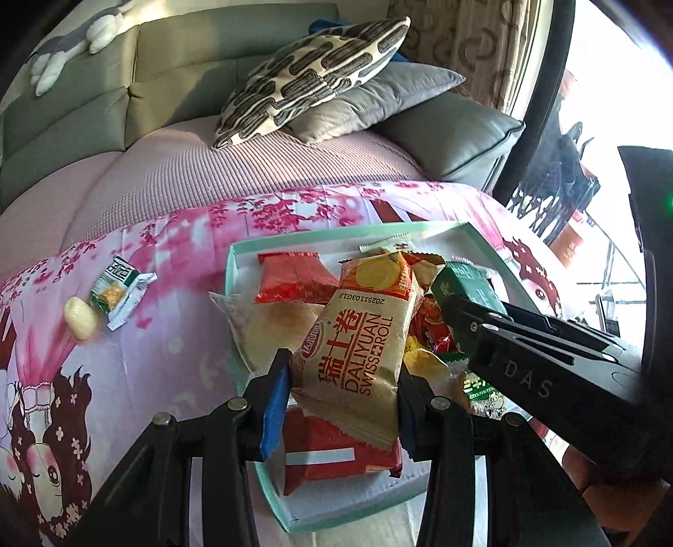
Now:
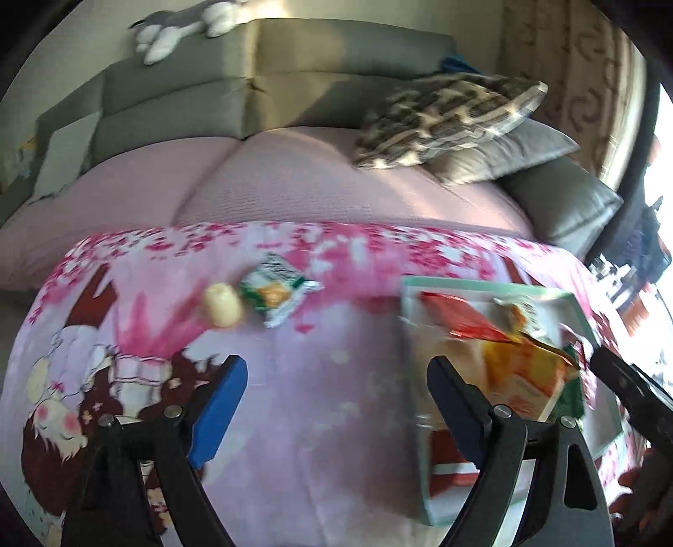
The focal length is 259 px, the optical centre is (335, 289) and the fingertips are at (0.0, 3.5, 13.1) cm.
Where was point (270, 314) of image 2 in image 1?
[110, 316]
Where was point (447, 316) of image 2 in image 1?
[274, 277]
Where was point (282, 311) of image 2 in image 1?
[121, 310]
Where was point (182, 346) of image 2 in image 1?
[59, 366]
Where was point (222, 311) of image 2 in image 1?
[78, 323]
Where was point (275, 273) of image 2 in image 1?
[115, 275]
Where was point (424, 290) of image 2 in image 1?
[260, 254]
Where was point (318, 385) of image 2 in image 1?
[156, 379]
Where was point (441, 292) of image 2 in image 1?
[286, 251]
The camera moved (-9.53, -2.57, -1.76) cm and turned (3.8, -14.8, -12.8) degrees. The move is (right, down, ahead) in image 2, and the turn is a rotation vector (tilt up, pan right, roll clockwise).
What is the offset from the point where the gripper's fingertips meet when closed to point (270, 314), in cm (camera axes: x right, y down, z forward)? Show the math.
Same point in image 1: (110, 316)
Lens distortion: too large to triangulate
Depth by eye: about 23.0 cm
Right of the camera = (x - centre x) * depth / focal length = (270 - 335) * 23.0 / 259 = -5.8 cm
Down from the camera = (y - centre y) * depth / focal length = (314 - 289) * 23.0 / 259 = 2.2 cm
From the fingertips = (right, down, depth) - fingertips = (-5.8, 2.2, 23.0) - (0.0, 3.5, 13.1) = (-5.8, -1.3, 9.9) cm
If I closed now, would that point be between the fingertips? no
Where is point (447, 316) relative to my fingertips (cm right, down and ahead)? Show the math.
Same point in image 1: (274, 277)
Lens distortion: too large to triangulate
Depth by eye: about 21.5 cm
Right of the camera: about 10.0 cm
Down from the camera: about 2.4 cm
From the fingertips = (right, down, depth) - fingertips = (10.0, 2.4, 21.5) - (0.0, 3.5, 13.1) = (10.0, -1.1, 8.4) cm
If I closed now, would that point be between the fingertips? no
